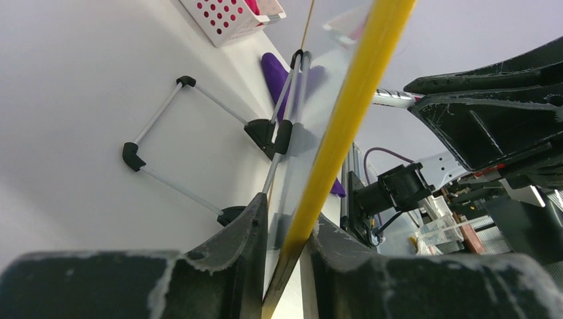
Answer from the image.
**Question:** Could you figure out which of the point at (4, 183) and the point at (192, 90) is farther away?
**Answer:** Given the point at (4, 183) and the point at (192, 90), the farther one from the lens is the point at (192, 90).

**Question:** Measure the point at (210, 31) to the point at (280, 247), straight line. (in mm)
**Answer:** The direct distance between the point at (210, 31) and the point at (280, 247) works out to 425 millimeters.

**Question:** Would you say the point at (11, 222) or the point at (433, 180) is farther from the camera?
**Answer:** In terms of distance to the camera, between the point at (11, 222) and the point at (433, 180) the larger belongs to the point at (433, 180).

**Question:** From where this photo was taken, how far away is the point at (371, 179) (mm)?
**Answer:** In camera coordinates, the point at (371, 179) has a depth of 839 millimeters.

**Question:** Looking at this photo, what's the depth of the point at (210, 31) (mm)?
**Answer:** The depth of the point at (210, 31) is 439 millimeters.

